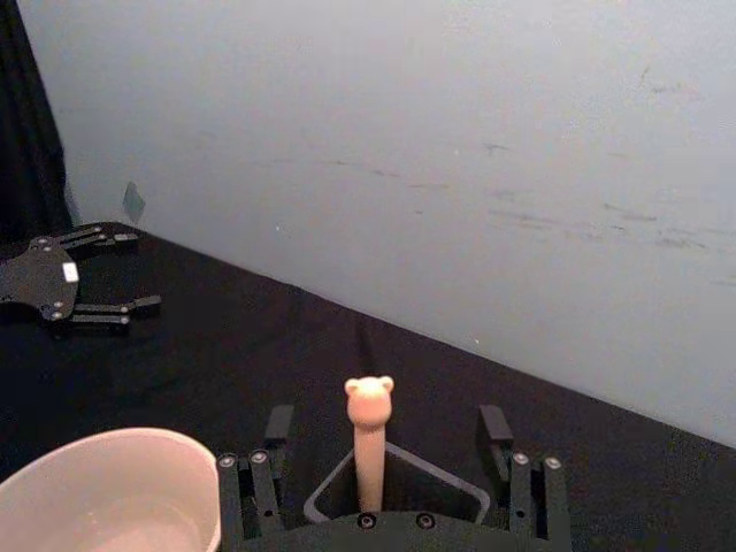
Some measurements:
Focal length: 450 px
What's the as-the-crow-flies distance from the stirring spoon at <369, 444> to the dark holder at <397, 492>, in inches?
1.6 in
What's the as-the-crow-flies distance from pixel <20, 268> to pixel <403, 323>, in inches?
14.8 in
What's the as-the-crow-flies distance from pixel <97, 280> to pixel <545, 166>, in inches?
23.4 in
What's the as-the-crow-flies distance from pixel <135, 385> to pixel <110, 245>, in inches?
5.6 in
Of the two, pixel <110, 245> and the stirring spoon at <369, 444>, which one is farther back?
pixel <110, 245>
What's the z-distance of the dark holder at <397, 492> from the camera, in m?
0.217 m
